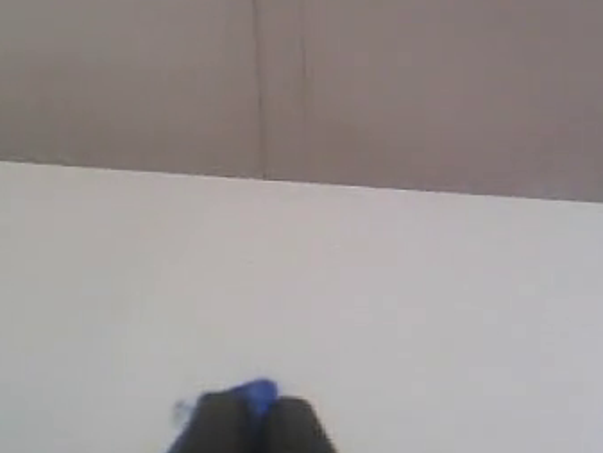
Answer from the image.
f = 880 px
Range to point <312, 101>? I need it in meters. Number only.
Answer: 1.041
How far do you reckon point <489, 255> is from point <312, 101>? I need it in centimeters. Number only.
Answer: 40.3
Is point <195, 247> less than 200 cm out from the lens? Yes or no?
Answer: yes
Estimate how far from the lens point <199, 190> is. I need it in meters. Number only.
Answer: 0.792
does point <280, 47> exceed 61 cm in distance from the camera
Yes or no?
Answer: yes
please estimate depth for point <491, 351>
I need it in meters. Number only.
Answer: 0.616
